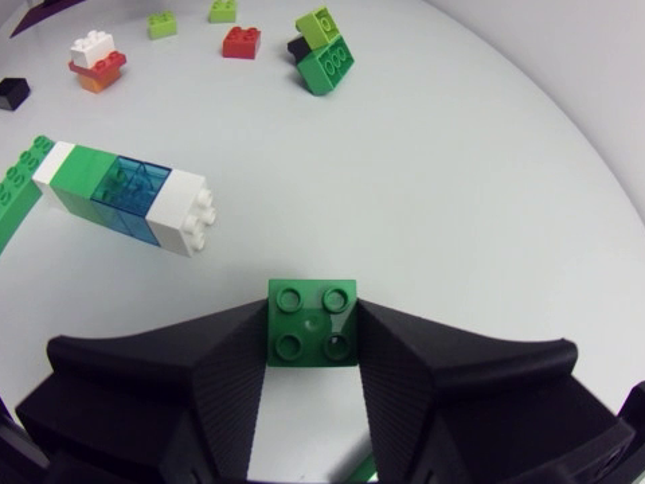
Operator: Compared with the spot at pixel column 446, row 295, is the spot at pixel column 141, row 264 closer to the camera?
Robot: yep
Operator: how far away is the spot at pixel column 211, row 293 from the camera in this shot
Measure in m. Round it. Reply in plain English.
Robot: From where the picture was taken, the spot at pixel column 211, row 293 is about 0.15 meters away.
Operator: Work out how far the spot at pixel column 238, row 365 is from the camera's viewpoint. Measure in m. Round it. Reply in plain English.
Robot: The camera's distance to the spot at pixel column 238, row 365 comes out to 0.07 meters.
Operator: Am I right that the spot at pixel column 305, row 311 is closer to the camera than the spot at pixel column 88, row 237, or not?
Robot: yep
